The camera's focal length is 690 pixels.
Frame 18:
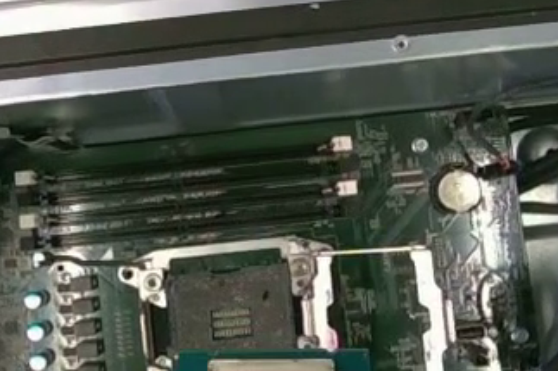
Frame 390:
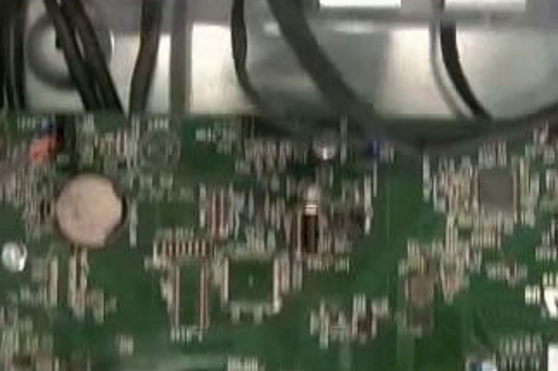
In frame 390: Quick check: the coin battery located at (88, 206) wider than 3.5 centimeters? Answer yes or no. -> no
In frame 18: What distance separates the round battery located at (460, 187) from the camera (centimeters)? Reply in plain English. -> The camera depth at the round battery located at (460, 187) is 32.2 centimeters.
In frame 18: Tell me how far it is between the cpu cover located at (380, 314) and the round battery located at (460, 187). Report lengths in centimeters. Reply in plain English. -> distance from the cpu cover located at (380, 314) to the round battery located at (460, 187) is roughly 7.1 centimeters
